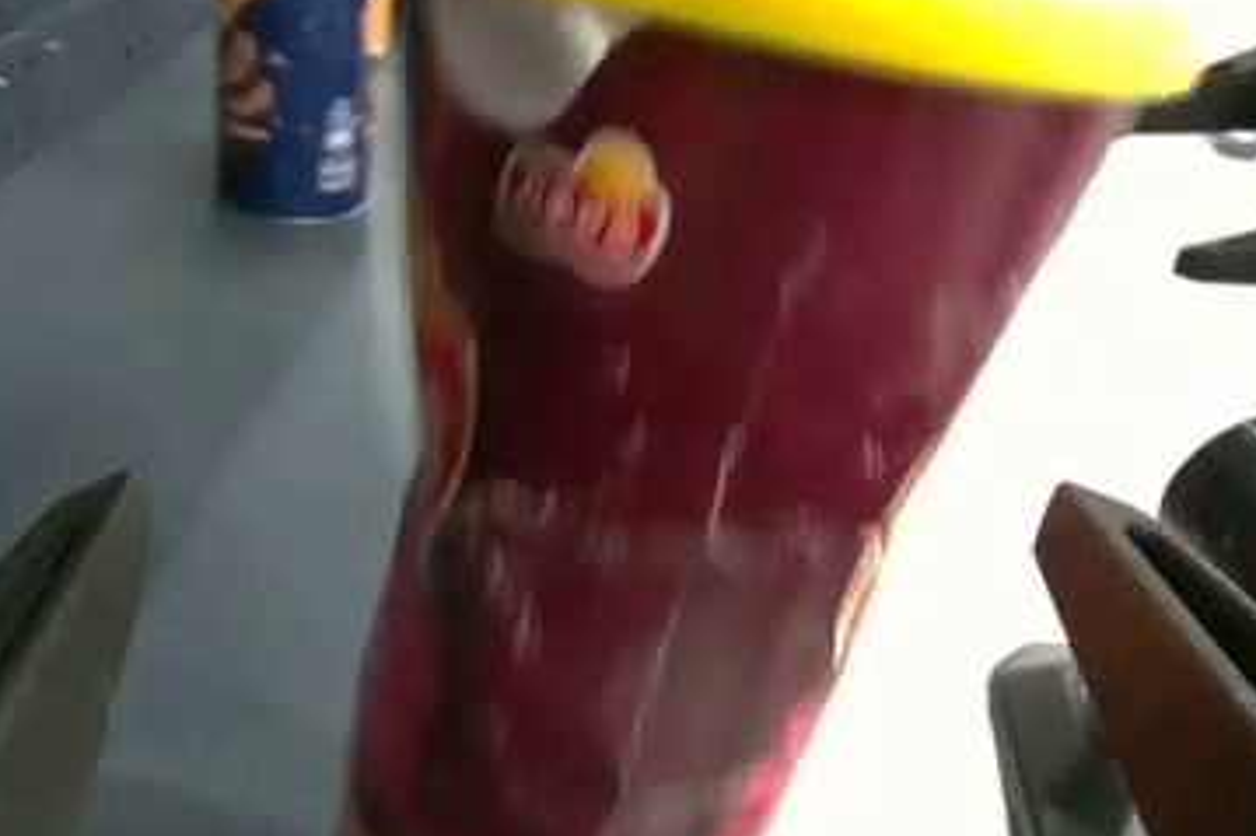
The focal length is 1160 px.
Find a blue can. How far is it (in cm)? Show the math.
Location: (302, 12)
Edges: (222, 69), (376, 69)
Size in the image = 376 - 222 = 154 px
True size ≈ 5.8 cm
Depth = focal length × true size / size in the image = 1160 × 5.8 / 154 = 43.7 cm
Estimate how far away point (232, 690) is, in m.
0.288
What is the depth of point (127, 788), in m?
0.263
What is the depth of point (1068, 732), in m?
0.553
